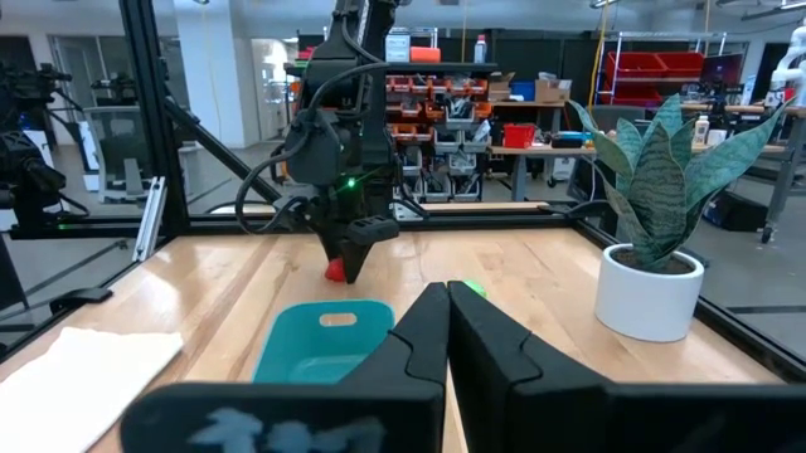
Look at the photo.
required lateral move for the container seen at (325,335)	left
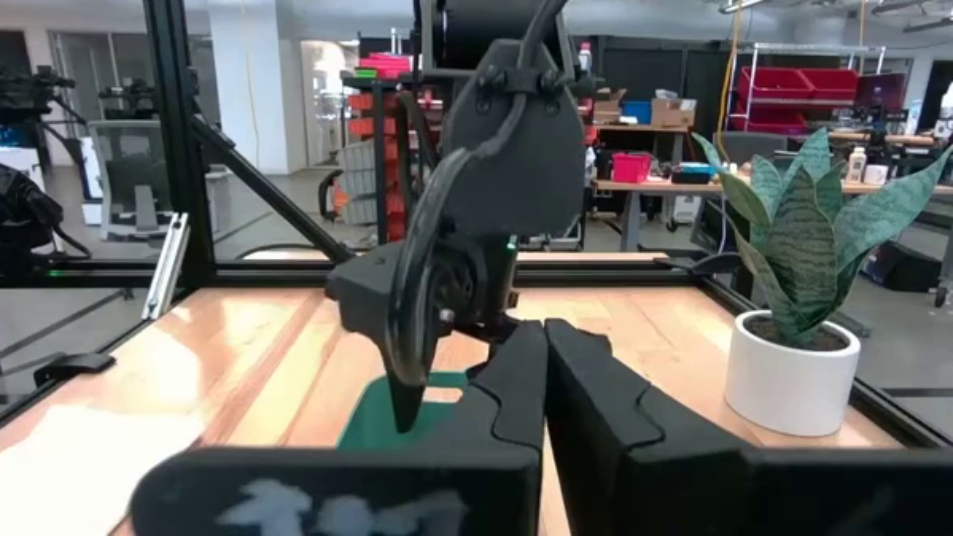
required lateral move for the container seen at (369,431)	left
